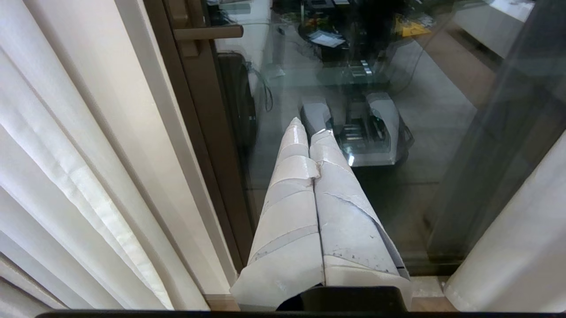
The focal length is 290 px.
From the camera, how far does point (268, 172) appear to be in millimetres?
827

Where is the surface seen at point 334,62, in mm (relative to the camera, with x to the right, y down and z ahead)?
(108, -224, 612)

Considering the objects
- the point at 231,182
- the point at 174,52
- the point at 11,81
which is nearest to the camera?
the point at 11,81

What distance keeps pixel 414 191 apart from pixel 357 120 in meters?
0.354

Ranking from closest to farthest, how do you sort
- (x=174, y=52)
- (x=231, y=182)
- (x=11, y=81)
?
(x=11, y=81)
(x=174, y=52)
(x=231, y=182)

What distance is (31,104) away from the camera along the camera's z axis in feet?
1.364

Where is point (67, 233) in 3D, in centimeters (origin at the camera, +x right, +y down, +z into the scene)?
(-42.2, 12.9, 54.8)

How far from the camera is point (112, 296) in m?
0.763

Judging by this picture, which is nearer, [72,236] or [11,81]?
[11,81]

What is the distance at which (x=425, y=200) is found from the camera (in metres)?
0.931

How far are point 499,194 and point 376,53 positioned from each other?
0.669 meters

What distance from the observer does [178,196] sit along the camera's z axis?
0.712 meters

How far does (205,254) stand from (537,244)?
3.027 feet

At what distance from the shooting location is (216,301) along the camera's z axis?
1.147m

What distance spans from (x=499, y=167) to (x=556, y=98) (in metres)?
0.229

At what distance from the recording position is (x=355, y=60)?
1.994 ft

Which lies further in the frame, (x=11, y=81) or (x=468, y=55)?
(x=468, y=55)

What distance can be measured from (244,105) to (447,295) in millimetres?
1065

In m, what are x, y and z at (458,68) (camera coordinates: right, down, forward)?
(0.382, -0.217, 0.620)

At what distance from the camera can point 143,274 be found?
0.697 meters

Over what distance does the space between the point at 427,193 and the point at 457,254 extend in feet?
1.495

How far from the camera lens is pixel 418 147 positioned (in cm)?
77.4

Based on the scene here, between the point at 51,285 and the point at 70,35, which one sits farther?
the point at 51,285
